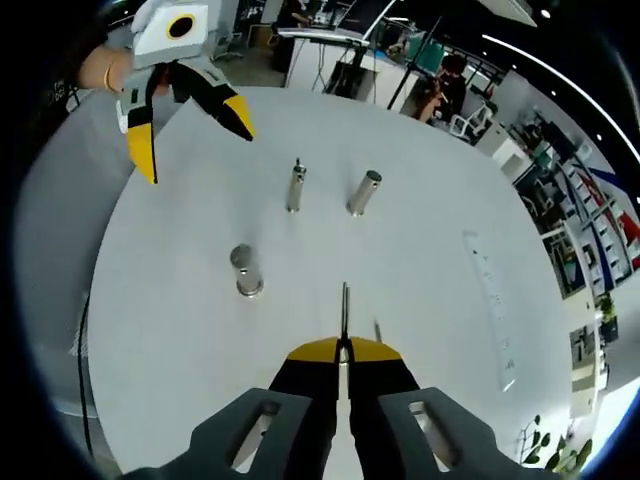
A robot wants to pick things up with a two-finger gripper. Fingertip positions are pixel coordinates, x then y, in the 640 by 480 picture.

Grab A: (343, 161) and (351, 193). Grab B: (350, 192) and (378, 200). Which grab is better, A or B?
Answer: B

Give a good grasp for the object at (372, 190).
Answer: [[349, 184], [378, 201]]

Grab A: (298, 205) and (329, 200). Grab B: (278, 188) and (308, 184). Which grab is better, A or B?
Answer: B

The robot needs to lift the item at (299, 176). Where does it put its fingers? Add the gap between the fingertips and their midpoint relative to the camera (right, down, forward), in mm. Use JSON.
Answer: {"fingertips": [[279, 187], [310, 192]], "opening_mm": 35, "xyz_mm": [-43, -59, 224]}

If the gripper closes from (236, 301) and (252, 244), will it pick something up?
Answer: Yes

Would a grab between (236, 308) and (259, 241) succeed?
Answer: Yes

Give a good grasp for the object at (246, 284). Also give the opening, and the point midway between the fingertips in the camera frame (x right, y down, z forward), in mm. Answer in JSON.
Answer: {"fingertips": [[223, 278], [267, 268]], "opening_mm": 39, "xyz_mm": [-73, 25, 164]}

